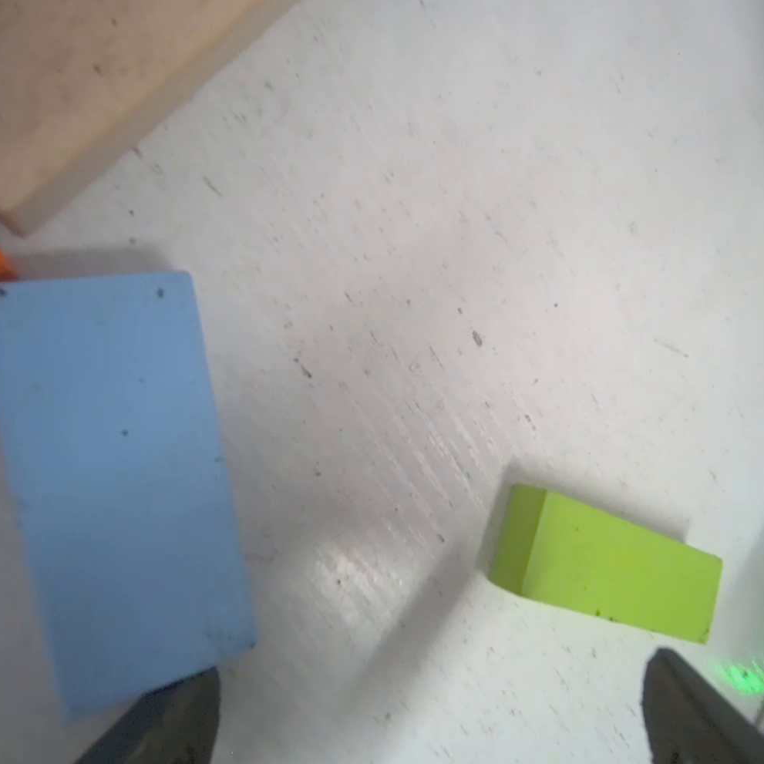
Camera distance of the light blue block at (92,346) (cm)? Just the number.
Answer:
7.6
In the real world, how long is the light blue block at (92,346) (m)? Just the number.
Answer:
0.059
